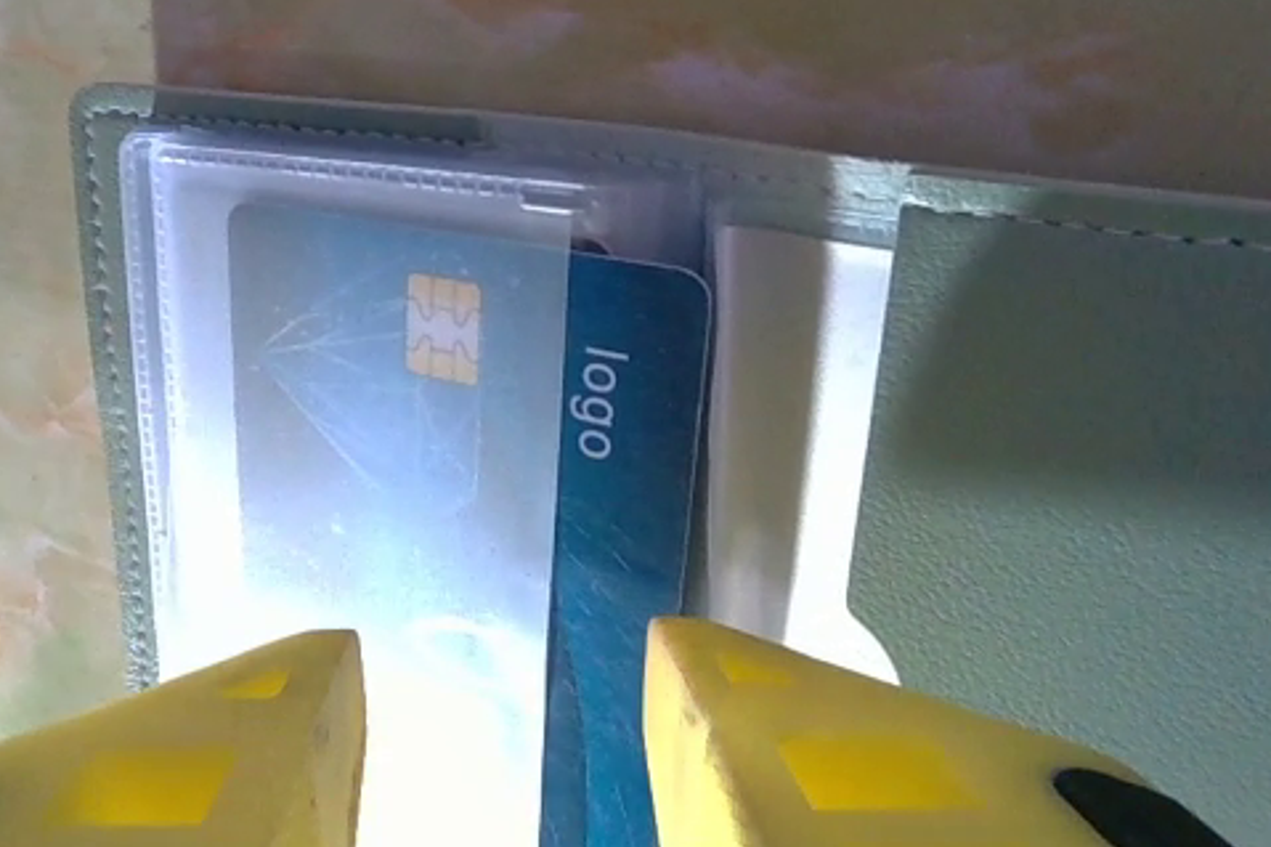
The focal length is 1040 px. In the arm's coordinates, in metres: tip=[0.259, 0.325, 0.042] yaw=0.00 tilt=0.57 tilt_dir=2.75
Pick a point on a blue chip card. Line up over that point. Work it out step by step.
Blue chip card: at (383, 402)
Going straight down, the gripper lands at: (584, 591)
Error right in the picture ≈ -0.024 m
Error up in the picture ≈ 0.017 m
Picture right, in the arm's axes = (cos(yaw), sin(yaw)) = (cos(0.00), sin(0.00)) = (1.000, 0.000)
Picture up, in the arm's axes = (-sin(yaw), cos(yaw)) = (0.000, 1.000)
Move = error right × picture right + error up × picture up = -0.024 × (1.000, 0.000) + 0.017 × (0.000, 1.000) = (-0.024, 0.017) m
New position = tip + move = (0.259, 0.325) + (-0.024, 0.017) = (0.235, 0.342) m
Distance to move = √((-0.024)² + 0.017²) = 0.029 m
Lined up before the move (within 0.02 m)? 0.029 ≥ 0.02, so no
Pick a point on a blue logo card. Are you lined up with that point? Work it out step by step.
Blue logo card: at (632, 508)
Going straight down, the gripper lands at: (584, 591)
Error right in the picture ≈ 0.005 m
Error up in the picture ≈ 0.010 m
Picture right, in the arm's axes = (cos(yaw), sin(yaw)) = (cos(0.00), sin(0.00)) = (1.000, 0.000)
Picture up, in the arm's axes = (-sin(yaw), cos(yaw)) = (0.000, 1.000)
Move = error right × picture right + error up × picture up = 0.005 × (1.000, 0.000) + 0.010 × (0.000, 1.000) = (0.005, 0.010) m
New position = tip + move = (0.259, 0.325) + (0.005, 0.010) = (0.264, 0.335) m
Distance to move = √(0.005² + 0.010²) = 0.011 m
Lined up (within 0.02 m)? 0.011 < 0.02, so yes
